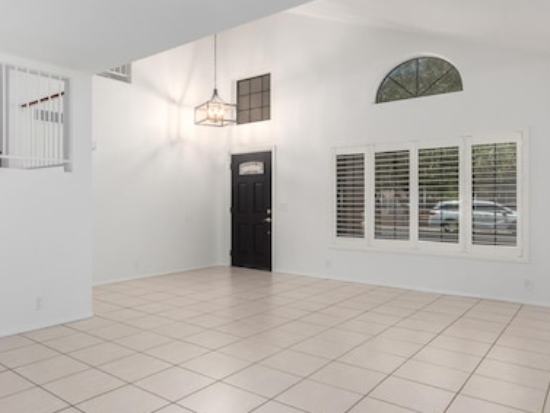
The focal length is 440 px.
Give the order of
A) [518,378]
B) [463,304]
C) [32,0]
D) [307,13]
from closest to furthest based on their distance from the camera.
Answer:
[32,0]
[518,378]
[463,304]
[307,13]

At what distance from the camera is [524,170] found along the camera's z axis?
5.85 meters

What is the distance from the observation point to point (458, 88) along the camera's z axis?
247 inches

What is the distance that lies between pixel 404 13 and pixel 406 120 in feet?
6.11

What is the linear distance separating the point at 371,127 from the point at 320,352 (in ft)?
13.2

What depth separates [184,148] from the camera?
7.81 metres

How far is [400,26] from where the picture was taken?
604 centimetres

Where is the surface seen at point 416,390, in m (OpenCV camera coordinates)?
(0.94, 1.26, 3.22)

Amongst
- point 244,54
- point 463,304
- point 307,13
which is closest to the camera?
point 463,304

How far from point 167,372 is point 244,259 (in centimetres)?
508

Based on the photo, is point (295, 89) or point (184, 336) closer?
point (184, 336)

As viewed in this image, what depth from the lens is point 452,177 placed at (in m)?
6.29

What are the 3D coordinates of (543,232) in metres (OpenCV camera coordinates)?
(3.15, 0.30, 5.80)

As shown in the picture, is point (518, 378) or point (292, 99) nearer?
point (518, 378)

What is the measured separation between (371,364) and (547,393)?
44.4 inches

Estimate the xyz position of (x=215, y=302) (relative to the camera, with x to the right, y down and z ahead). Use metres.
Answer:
(-0.79, 1.22, 5.51)

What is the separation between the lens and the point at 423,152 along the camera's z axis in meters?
6.50

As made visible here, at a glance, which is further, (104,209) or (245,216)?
(245,216)

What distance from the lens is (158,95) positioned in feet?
23.8

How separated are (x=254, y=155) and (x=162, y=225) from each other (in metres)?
2.14

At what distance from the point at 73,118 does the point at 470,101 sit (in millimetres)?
5037

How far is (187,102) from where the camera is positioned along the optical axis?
309 inches

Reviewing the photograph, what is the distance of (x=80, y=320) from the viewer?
4.48 m
